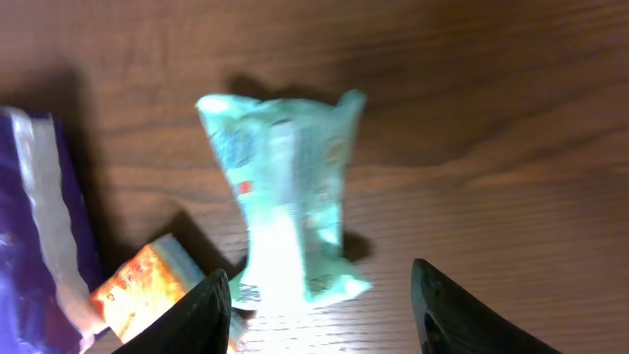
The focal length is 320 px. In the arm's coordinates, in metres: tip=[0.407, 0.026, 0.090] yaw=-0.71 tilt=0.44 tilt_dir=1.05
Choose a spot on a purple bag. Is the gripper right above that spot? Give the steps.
Purple bag: at (51, 275)
Where the gripper would land: (324, 245)
Error right in the image ≈ -0.140 m
Error up in the image ≈ -0.016 m
Image right, in the arm's axes = (cos(yaw), sin(yaw)) = (cos(-0.71), sin(-0.71)) = (0.758, -0.652)
Image up, in the arm's axes = (-sin(yaw), cos(yaw)) = (0.652, 0.758)
Move = error right × image right + error up × image up = -0.140 × (0.758, -0.652) + (-0.016) × (0.652, 0.758) = (-0.117, 0.079) m
Target = tip + move = (0.407, 0.026) + (-0.117, 0.079) = (0.290, 0.105) m
Length of the move = √((-0.117)² + 0.079²) = 0.141 m
Lined up (within 0.02 m)? 0.141 ≥ 0.02, so no
